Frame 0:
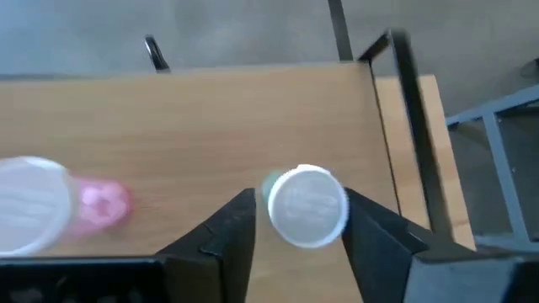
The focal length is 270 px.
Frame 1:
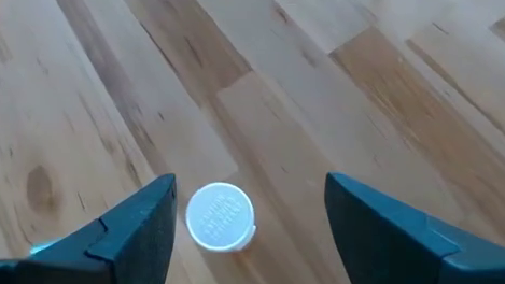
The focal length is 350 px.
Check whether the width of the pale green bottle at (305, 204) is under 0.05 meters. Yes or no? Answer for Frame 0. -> yes
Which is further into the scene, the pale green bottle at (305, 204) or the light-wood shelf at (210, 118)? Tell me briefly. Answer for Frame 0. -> Farther: the light-wood shelf
